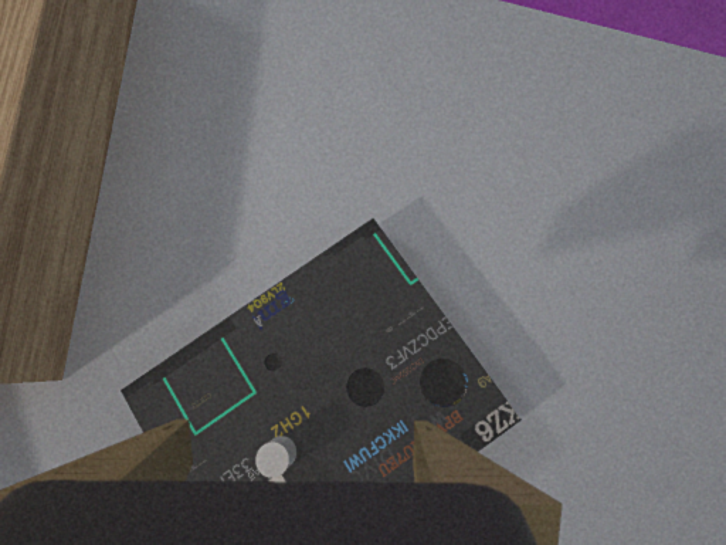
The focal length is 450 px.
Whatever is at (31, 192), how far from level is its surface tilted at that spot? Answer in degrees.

90

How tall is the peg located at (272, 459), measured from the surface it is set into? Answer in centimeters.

1.6

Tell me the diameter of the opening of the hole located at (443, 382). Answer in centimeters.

2.2

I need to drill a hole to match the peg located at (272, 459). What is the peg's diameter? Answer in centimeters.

1.4

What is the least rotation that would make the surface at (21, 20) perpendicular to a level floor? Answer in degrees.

90

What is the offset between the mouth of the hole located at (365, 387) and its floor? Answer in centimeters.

0.8

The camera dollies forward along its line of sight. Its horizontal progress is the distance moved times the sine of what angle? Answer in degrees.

12

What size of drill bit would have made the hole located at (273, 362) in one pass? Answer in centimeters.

0.8

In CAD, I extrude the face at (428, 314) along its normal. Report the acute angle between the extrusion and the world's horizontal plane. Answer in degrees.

90

